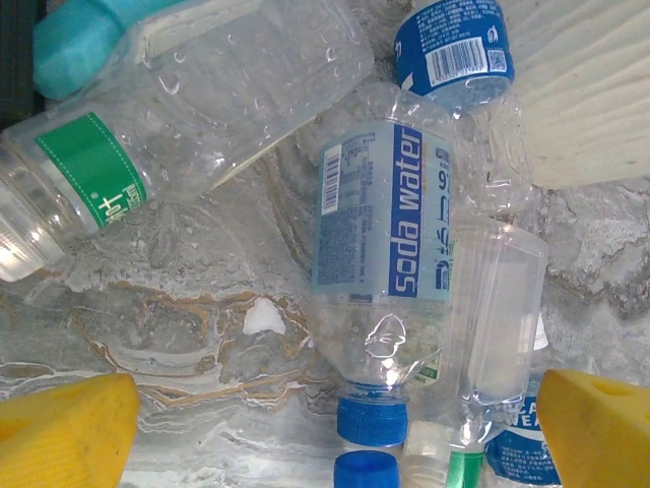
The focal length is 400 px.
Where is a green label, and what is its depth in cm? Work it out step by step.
Position in the image: (82, 147)
Edge pixels: (70, 185), (121, 146)
Size in the image = sqrt((121 - 70)^2 + (185 - 146)^2) = 64 px
Real size: about 1.9 cm
Distance = focal length * real size / size in the image = 400 * 1.9 / 64 = 11.9 cm
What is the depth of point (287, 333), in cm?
19.8
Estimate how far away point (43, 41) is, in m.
0.137
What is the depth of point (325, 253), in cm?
18.6
